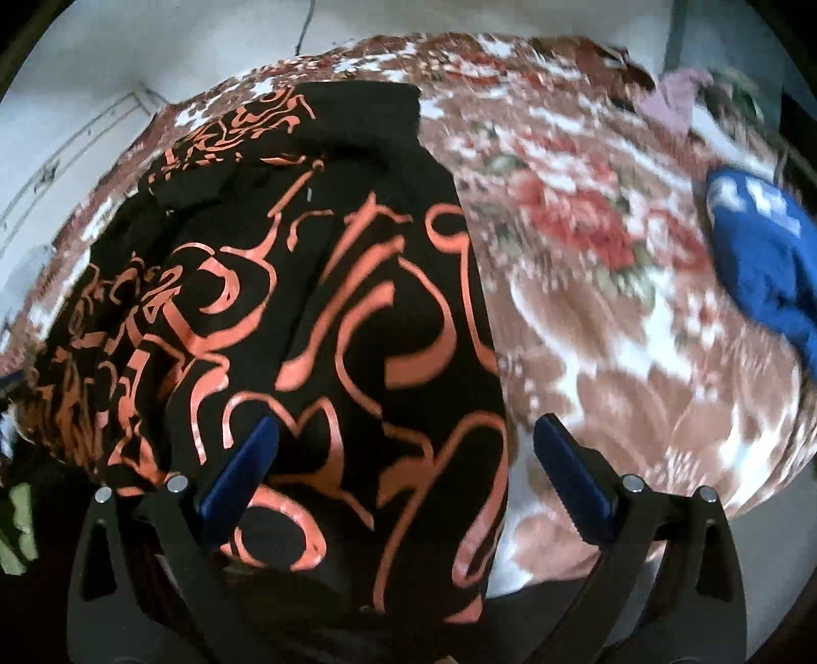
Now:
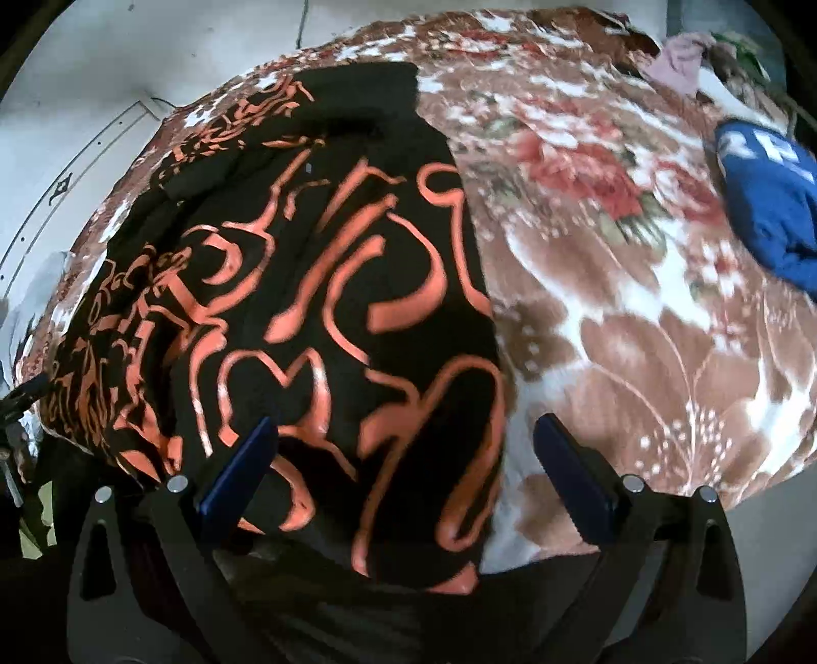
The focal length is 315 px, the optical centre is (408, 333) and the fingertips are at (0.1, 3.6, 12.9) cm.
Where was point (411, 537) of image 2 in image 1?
[427, 578]
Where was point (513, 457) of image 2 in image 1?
[515, 501]
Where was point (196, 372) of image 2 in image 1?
[197, 410]
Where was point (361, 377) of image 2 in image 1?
[376, 431]
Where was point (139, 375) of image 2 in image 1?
[134, 409]
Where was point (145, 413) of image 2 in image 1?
[141, 448]
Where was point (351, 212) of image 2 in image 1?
[359, 252]
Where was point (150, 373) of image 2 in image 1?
[145, 406]
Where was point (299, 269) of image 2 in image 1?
[307, 312]
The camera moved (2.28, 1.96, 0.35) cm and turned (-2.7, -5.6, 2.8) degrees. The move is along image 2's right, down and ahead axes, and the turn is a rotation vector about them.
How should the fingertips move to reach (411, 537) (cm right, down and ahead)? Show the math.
In image 1: (427, 578)
Lens distortion: too large to triangulate
Estimated depth ≈ 10.8 cm
Right of the camera ≈ 0.1 cm
Down from the camera ≈ 8.2 cm
Offset = (right, down, depth) - fingertips = (0.1, 8.2, 10.8) - (0.1, 3.6, 12.9) = (0.0, 4.6, -2.1) cm
Would closing now pinch that exact spot? no
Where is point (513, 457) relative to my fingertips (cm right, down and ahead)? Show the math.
In image 1: (515, 501)
Lens distortion: too large to triangulate
Estimated depth ≈ 13.6 cm
Right of the camera ≈ 5.0 cm
Down from the camera ≈ 5.9 cm
Offset = (right, down, depth) - fingertips = (5.0, 5.9, 13.6) - (0.1, 3.6, 12.9) = (4.9, 2.3, 0.7) cm
Would closing now pinch that exact spot? no
